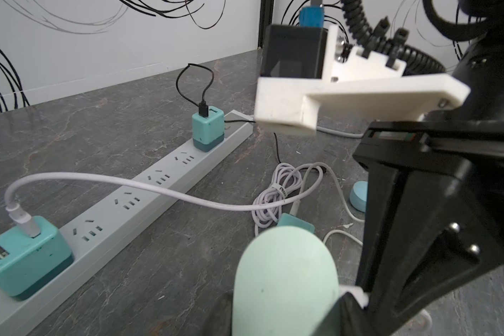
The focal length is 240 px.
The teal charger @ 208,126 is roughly 1.6 inches across.
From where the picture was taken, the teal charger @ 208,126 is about 12.2 inches away.
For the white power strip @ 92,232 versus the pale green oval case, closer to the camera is the pale green oval case.
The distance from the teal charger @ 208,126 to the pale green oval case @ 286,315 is 10.5 inches.
